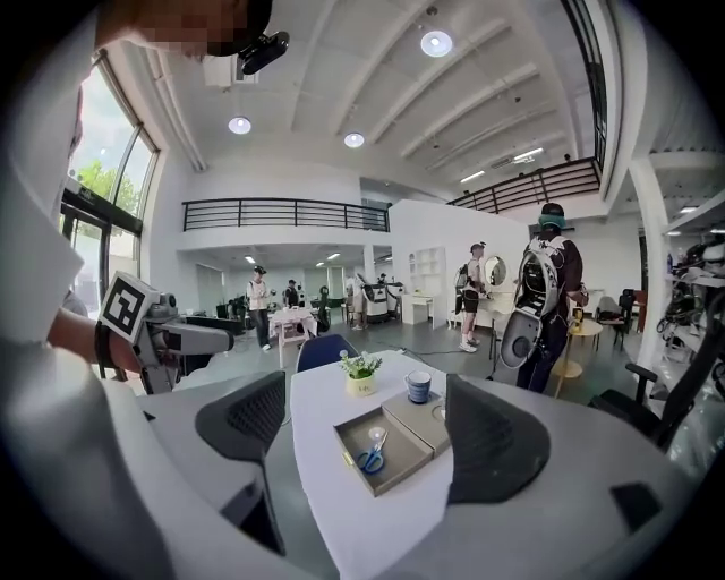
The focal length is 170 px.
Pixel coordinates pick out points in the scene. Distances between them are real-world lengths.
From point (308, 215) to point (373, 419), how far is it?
197.47 inches

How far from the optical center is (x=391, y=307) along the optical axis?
193.01 inches

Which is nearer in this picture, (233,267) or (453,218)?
(453,218)

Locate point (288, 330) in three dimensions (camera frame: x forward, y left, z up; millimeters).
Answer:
(2970, 1390, -711)

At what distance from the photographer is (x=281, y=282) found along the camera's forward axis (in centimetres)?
693.5

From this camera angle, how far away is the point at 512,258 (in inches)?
102.35

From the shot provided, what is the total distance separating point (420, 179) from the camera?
6285 mm

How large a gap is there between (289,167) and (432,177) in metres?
5.95

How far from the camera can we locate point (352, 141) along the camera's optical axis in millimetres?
3657

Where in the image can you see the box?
[407,451]

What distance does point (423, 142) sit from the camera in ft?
15.72

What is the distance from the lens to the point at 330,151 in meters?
4.63

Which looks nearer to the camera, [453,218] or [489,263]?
[489,263]

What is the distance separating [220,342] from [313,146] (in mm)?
6468

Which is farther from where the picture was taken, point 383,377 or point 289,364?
point 289,364

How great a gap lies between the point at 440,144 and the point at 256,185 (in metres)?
6.41

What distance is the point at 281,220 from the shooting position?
4.18m

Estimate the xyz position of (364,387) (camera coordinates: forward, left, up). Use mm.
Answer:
(620, -2, -378)
